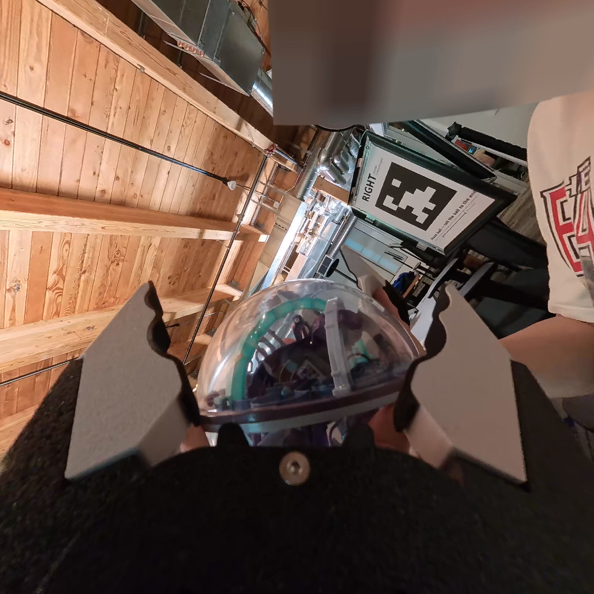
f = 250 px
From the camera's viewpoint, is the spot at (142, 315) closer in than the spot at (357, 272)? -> yes
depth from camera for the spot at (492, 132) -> 9.5 ft
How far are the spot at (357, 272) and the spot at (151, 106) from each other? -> 9.3 ft
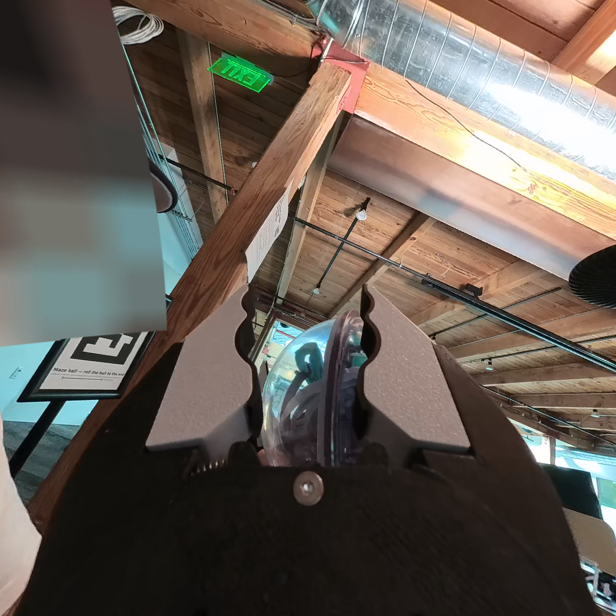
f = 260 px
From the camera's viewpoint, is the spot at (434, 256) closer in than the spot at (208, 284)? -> no
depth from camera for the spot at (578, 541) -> 4.7 ft
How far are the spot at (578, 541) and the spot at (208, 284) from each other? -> 7.7 ft
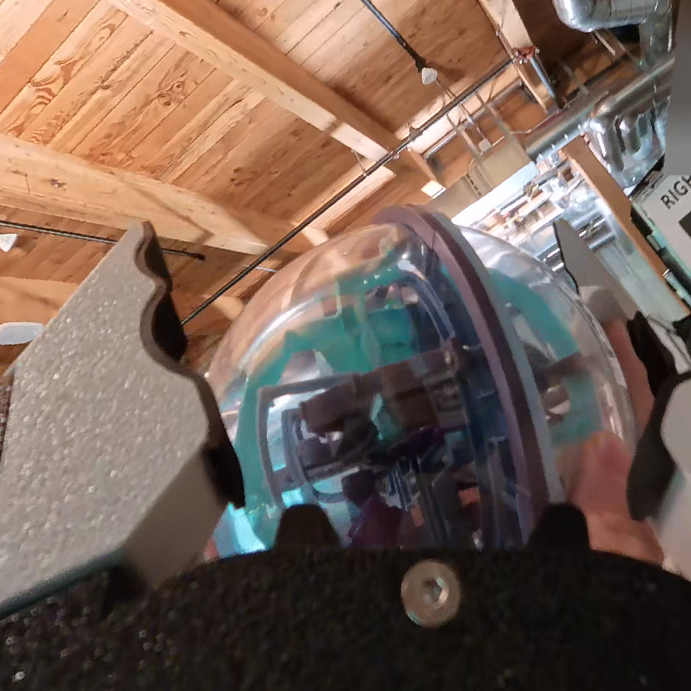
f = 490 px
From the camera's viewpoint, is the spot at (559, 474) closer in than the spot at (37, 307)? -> yes
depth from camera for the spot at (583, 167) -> 11.9 ft
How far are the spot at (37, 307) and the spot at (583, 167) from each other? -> 13.9 ft
